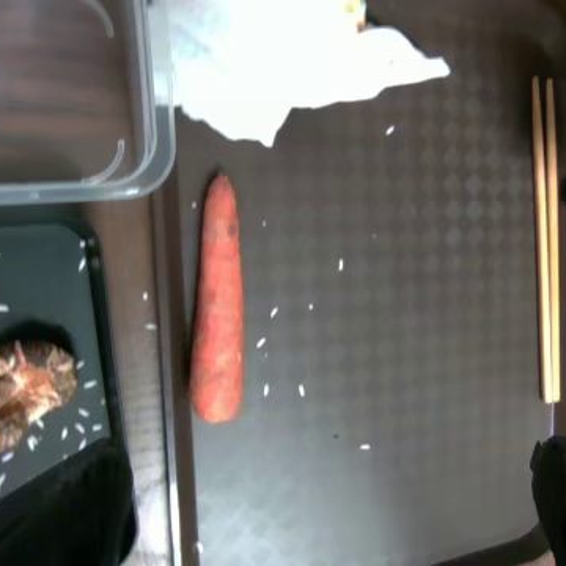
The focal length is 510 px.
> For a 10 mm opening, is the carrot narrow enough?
No
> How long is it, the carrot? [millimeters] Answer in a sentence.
Based on the photo, the length of the carrot is estimated at 136 mm.
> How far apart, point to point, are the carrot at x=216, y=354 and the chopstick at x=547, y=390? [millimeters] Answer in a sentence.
The carrot at x=216, y=354 and the chopstick at x=547, y=390 are 262 mm apart.
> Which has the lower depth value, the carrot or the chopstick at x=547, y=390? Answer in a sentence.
Of the carrot and the chopstick at x=547, y=390, the lower depth value goes to the carrot.
